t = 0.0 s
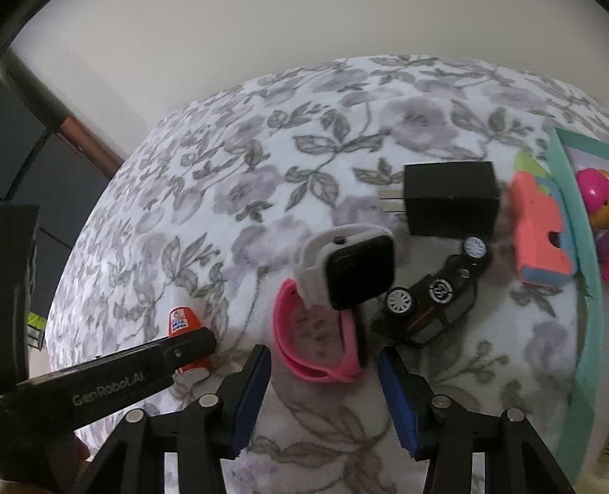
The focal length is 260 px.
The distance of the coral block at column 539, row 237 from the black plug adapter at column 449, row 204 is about 57 mm.
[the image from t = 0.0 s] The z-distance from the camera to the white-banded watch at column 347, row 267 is 112 mm.
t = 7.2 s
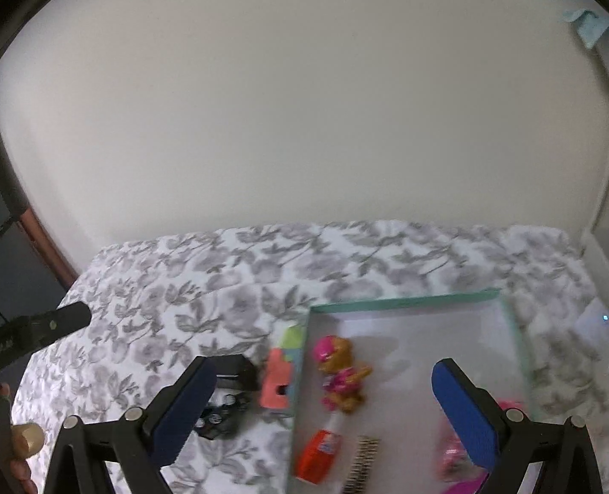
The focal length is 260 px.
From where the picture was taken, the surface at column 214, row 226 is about 575 mm away.
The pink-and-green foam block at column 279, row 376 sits 248 mm from the camera.
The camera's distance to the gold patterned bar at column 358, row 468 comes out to 159 mm.
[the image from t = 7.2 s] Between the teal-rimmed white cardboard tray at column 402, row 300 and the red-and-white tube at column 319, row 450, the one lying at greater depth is the teal-rimmed white cardboard tray.
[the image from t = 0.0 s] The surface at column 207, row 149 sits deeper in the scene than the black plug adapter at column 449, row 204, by 218 mm.
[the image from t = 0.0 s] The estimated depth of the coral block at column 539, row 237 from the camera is 98 mm.
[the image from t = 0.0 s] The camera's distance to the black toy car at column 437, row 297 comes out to 99 mm.
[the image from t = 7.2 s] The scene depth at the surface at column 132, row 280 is 505 mm.
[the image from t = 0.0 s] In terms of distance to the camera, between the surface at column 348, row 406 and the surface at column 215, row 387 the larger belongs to the surface at column 215, row 387.
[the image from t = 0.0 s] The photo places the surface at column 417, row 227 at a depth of 142 mm.
